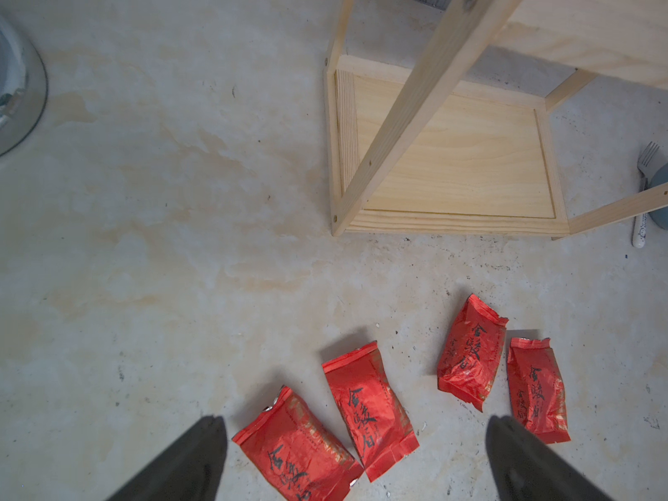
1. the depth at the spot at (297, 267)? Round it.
27cm
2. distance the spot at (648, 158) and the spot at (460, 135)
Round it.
38cm
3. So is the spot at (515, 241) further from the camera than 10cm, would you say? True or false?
True
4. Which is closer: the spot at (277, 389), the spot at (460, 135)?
The spot at (277, 389)
